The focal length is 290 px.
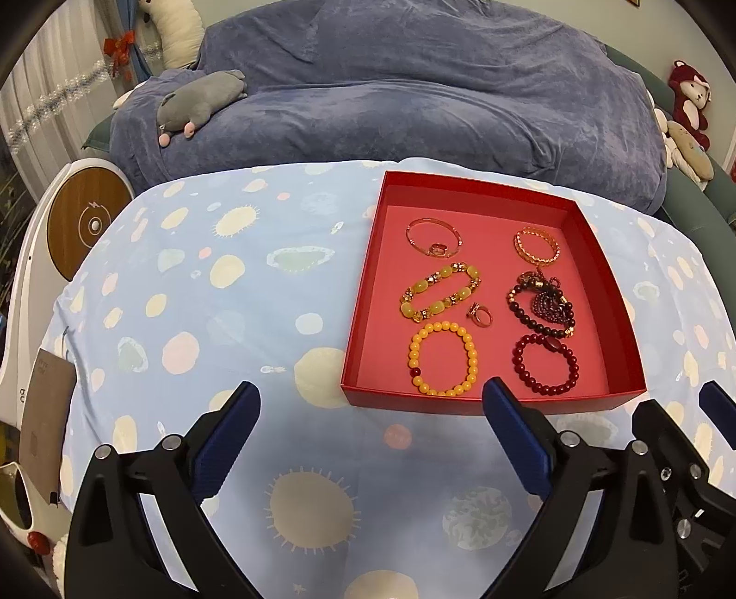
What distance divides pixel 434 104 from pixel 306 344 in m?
0.820

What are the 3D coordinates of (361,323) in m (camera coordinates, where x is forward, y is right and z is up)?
(0.212, -0.005, -0.018)

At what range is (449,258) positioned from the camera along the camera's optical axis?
0.280 meters

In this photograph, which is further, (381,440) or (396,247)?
(396,247)

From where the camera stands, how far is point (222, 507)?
15.2 cm

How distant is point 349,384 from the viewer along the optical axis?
0.183 m

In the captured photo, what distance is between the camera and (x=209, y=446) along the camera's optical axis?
2.65 inches

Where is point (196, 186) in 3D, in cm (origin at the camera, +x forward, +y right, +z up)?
(41.6, -30.8, 20.3)

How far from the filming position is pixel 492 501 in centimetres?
15.1

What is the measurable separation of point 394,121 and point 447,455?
80.4cm

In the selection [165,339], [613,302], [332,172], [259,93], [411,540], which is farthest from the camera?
[259,93]

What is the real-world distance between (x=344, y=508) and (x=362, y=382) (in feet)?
0.321

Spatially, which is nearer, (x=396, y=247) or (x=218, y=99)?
(x=396, y=247)

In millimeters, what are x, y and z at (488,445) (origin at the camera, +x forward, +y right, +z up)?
(176, 88, -107)

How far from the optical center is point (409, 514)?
0.152 m

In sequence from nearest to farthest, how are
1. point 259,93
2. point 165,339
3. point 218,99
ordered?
point 165,339, point 218,99, point 259,93

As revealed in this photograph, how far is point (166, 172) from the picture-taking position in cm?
78.6

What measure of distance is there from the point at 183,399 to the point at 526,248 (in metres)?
0.382

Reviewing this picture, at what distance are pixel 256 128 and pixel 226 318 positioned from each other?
0.761 meters

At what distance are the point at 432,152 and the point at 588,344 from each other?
2.265 feet

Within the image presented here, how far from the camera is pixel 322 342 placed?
0.233 meters

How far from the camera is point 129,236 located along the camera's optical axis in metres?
0.354

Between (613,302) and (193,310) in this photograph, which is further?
(193,310)
